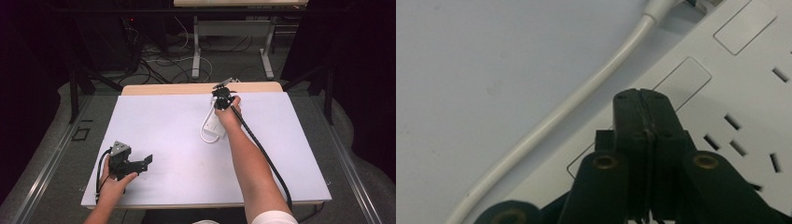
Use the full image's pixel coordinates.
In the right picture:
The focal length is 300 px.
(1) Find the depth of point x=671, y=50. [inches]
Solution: 5.2 inches
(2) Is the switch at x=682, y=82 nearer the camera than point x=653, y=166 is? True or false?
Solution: false
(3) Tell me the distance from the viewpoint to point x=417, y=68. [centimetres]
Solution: 17.3 centimetres
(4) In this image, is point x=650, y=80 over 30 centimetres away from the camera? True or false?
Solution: false
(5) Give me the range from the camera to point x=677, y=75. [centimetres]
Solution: 13.0 centimetres
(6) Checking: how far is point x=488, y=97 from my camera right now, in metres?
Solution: 0.165 metres
